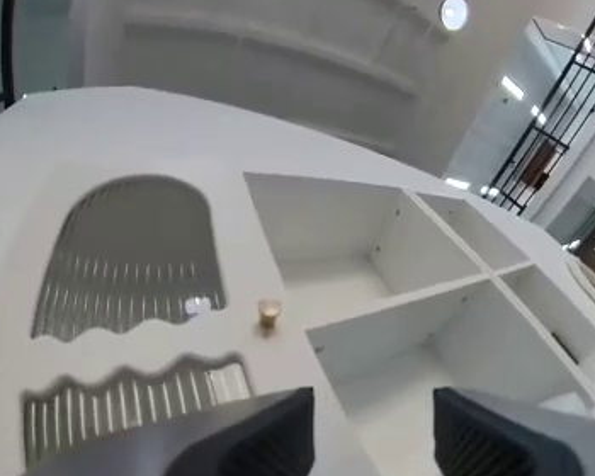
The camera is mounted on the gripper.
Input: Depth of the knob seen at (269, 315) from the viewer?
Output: 211 mm
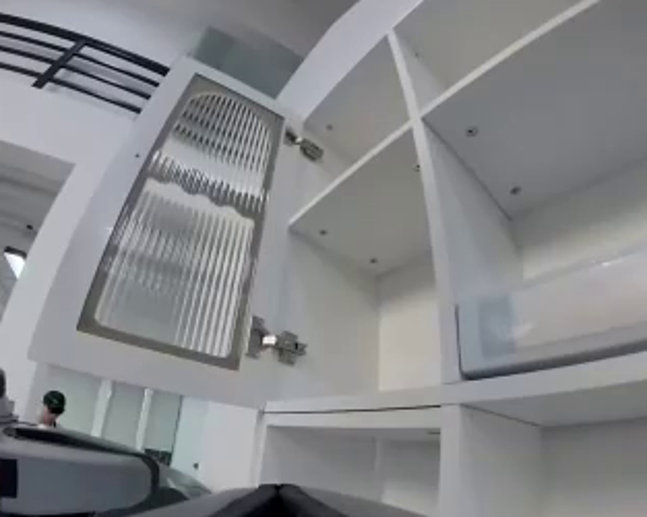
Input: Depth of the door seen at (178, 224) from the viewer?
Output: 427 mm
